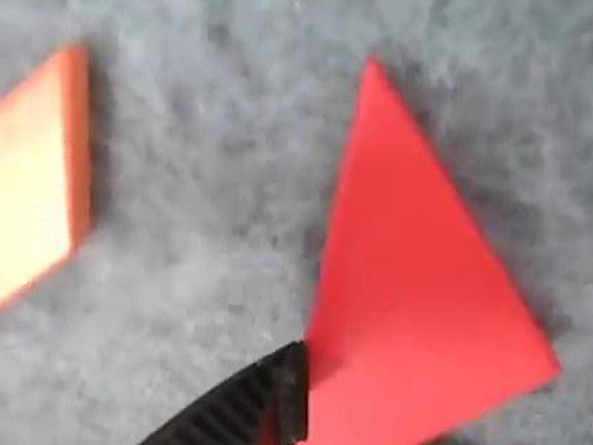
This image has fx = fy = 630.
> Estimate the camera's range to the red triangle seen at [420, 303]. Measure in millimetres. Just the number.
116
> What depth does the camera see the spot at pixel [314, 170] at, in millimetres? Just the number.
115
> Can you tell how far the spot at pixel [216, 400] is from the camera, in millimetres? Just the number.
106
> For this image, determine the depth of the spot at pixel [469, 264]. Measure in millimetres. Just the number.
111
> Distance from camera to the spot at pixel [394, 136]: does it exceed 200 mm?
nope
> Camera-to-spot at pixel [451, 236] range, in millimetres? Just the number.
110
